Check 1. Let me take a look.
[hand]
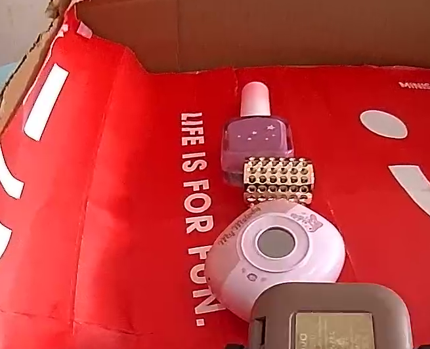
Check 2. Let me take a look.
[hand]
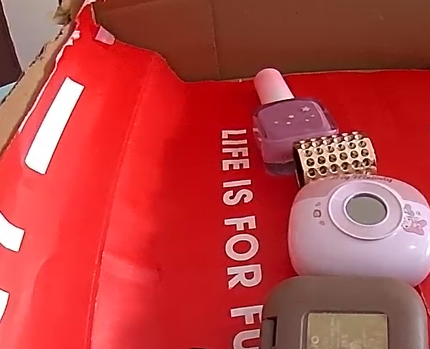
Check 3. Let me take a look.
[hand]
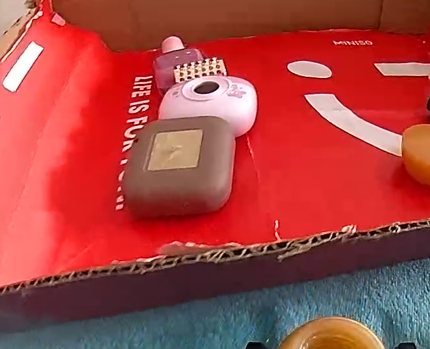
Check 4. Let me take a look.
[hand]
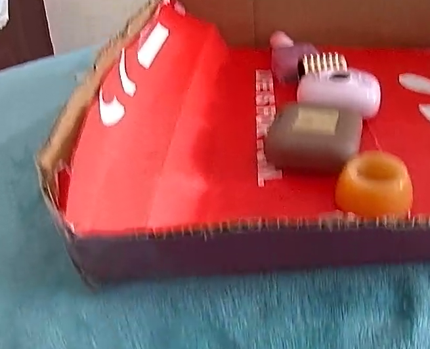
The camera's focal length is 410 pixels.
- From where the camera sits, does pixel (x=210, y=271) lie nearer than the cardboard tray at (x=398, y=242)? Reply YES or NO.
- NO.
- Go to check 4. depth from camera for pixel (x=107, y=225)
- 6.4 inches.
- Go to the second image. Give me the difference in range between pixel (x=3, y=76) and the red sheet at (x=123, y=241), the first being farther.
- 41.7 inches.
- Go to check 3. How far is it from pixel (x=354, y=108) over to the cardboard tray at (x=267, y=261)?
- 6.1 inches.
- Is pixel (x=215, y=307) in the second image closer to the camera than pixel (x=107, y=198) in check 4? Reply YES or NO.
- YES.
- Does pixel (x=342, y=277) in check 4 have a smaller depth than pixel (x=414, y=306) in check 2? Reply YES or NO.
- NO.
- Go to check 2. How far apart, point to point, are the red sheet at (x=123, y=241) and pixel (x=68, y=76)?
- 3.6 inches.
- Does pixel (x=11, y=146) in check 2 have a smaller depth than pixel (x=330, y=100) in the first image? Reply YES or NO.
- YES.
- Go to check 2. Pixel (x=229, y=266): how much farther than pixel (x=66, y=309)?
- 1.1 inches.
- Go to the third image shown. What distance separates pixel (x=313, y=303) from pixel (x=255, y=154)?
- 3.5 inches.
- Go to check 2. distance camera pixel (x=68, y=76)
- 7.4 inches.
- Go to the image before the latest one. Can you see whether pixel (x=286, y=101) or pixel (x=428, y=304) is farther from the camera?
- Pixel (x=286, y=101).
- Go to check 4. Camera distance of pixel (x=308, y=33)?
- 13.7 inches.
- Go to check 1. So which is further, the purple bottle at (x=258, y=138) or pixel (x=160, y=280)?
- The purple bottle at (x=258, y=138).
